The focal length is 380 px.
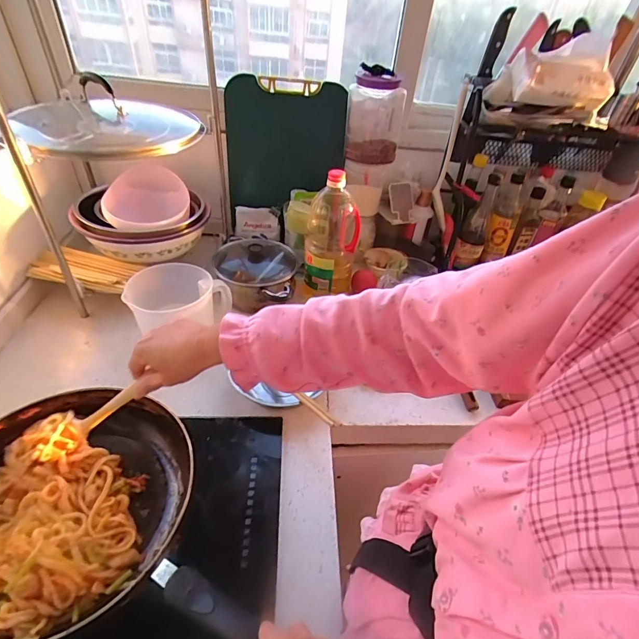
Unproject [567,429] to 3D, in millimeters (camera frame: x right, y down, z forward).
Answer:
(144, 64, 214)

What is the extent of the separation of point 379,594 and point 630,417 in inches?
10.67

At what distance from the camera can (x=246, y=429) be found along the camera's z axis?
1.996 ft

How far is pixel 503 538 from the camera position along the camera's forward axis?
8.61 inches

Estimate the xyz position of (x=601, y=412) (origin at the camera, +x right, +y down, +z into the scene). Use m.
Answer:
(0.151, 0.050, 0.198)

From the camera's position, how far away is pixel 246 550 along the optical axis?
0.485 metres

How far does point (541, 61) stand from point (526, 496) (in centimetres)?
85.8

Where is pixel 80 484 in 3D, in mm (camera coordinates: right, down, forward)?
(-274, 189, 445)

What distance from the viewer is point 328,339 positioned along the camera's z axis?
378mm

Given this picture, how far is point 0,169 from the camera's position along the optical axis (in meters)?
0.728

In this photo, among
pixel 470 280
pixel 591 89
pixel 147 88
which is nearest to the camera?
pixel 470 280

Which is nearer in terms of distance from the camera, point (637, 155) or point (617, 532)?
point (617, 532)

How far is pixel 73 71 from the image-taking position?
0.882 m

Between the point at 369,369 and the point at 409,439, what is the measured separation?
35.4 cm

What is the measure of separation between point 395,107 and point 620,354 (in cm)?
80.9

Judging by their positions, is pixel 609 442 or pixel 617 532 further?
pixel 609 442

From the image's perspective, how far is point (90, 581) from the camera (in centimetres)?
37.6

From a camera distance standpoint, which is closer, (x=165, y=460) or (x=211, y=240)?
(x=165, y=460)

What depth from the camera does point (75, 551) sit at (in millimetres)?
391

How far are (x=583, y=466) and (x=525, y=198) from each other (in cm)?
94.1

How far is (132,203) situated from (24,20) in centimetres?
39.1

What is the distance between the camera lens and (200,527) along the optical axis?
1.790 feet

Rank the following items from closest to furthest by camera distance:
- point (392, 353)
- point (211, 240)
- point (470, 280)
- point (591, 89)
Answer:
1. point (470, 280)
2. point (392, 353)
3. point (591, 89)
4. point (211, 240)
